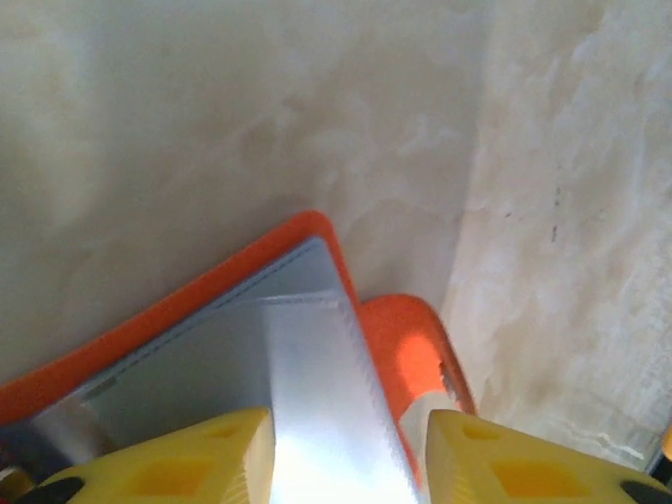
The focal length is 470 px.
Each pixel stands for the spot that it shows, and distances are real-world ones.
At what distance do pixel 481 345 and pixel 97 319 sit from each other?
0.121 meters

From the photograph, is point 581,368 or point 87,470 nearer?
point 87,470

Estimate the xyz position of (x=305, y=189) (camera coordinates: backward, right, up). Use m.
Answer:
(-0.105, -0.007, 0.014)

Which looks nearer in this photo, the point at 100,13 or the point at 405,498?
the point at 100,13

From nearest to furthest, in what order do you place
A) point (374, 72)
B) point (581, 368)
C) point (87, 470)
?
point (87, 470) < point (374, 72) < point (581, 368)

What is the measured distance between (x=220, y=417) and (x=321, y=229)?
0.150 ft

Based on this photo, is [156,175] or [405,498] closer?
[156,175]

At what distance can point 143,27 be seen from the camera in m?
0.080

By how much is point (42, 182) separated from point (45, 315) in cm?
2.2

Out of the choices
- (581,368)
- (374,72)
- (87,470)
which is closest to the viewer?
(87,470)

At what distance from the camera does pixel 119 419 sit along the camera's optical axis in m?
0.083

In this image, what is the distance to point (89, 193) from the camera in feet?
0.260

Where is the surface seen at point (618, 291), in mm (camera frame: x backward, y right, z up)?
(-227, 138, -19)

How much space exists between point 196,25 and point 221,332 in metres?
0.056

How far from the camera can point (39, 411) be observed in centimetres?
7.7

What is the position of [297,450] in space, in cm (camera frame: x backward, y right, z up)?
(-10.5, -0.9, -4.5)

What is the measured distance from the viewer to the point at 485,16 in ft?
0.432

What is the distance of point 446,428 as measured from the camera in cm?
8.0

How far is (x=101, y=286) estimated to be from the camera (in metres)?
0.083

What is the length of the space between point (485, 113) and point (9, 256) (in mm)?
123

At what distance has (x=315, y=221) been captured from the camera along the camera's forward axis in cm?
10.7

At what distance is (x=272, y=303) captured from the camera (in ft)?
0.316

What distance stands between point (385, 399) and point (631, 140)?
6.69 inches
